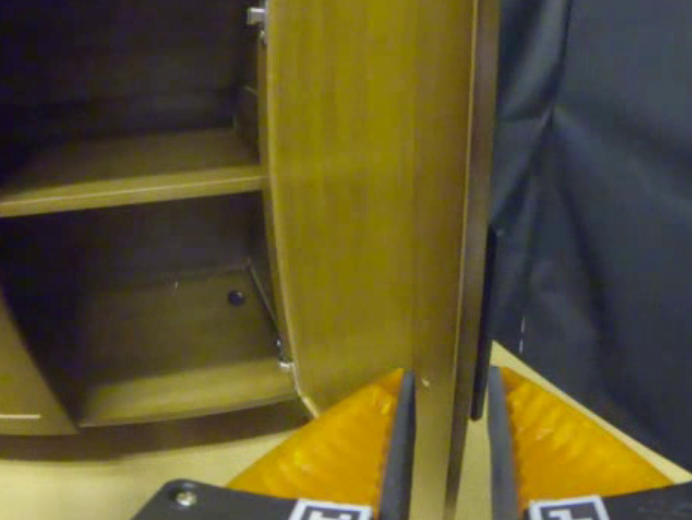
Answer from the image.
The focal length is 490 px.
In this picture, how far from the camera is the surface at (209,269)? About 33 in from the camera.
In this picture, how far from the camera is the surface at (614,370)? About 39 in from the camera.
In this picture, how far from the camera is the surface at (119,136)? About 24 in from the camera.
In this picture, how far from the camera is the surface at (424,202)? About 7 in from the camera.
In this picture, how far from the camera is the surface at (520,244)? About 45 in from the camera.
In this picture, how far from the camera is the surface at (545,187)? About 42 in from the camera.
